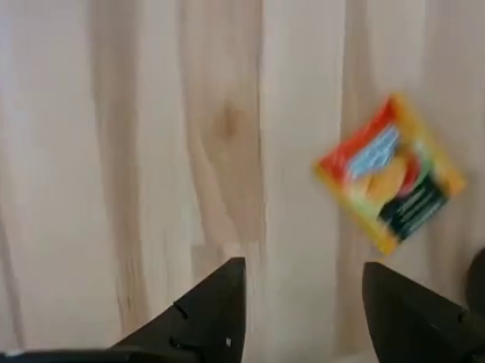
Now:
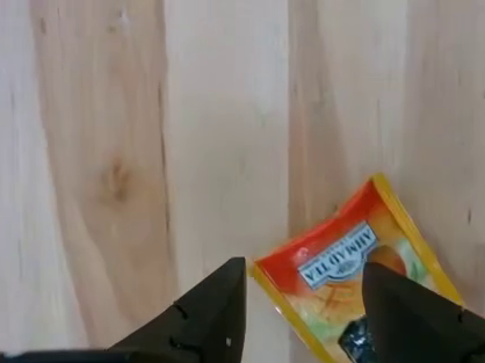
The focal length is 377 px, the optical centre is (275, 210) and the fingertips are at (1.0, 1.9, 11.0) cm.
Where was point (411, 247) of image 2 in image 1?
[424, 143]
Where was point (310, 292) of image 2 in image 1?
[356, 180]
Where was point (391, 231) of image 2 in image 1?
[409, 130]
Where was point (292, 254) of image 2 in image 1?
[344, 153]
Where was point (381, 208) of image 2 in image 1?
[401, 114]
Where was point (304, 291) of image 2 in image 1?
[352, 180]
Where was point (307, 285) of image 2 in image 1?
[354, 175]
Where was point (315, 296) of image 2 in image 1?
[359, 183]
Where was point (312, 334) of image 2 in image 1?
[358, 212]
